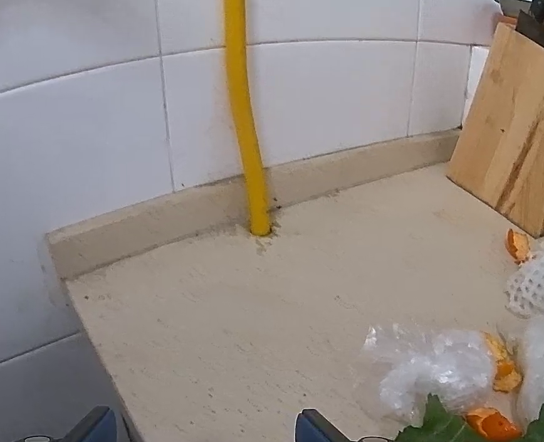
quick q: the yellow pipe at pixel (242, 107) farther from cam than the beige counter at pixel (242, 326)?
Yes.
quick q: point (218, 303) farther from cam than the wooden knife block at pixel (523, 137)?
No.
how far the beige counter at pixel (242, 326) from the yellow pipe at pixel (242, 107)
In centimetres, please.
18.8 centimetres.
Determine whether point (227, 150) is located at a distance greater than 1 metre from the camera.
No.
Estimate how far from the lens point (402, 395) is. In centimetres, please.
25.4 centimetres.
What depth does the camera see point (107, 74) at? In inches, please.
13.3 inches.
